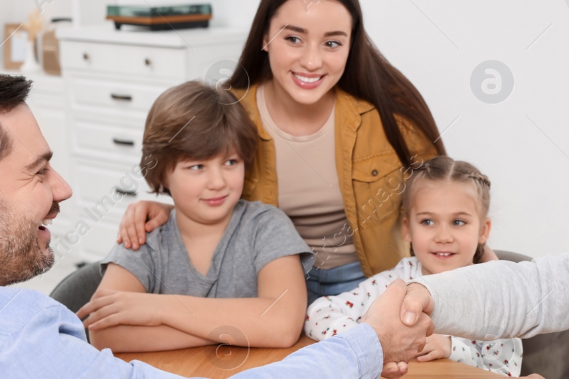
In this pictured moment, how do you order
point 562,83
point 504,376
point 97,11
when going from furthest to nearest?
1. point 97,11
2. point 562,83
3. point 504,376

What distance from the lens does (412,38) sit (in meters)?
3.58

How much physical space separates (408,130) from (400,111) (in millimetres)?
53

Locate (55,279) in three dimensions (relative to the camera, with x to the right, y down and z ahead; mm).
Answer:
(-1214, 481, 5459)

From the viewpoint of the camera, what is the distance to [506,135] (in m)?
3.39

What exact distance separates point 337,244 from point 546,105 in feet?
3.56

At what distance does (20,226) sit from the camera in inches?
51.4

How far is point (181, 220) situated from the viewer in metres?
2.32

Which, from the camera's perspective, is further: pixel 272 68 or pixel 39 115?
pixel 39 115

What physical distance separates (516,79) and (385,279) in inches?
51.0

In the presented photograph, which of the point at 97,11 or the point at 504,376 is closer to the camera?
the point at 504,376

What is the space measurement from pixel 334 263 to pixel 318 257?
47mm

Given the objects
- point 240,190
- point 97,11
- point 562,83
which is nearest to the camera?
point 240,190

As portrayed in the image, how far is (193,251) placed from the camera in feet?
7.53

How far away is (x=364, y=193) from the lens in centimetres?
253

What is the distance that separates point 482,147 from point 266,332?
1603 millimetres

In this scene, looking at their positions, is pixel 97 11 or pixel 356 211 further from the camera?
pixel 97 11

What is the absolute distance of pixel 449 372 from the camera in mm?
1912

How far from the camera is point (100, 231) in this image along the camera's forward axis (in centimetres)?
521

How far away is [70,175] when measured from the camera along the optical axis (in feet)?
17.6

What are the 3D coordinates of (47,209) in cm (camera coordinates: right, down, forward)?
(-31, 3, 134)

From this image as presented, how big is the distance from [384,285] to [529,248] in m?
1.25

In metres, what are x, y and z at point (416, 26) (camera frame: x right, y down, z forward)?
(0.47, -0.58, 3.56)
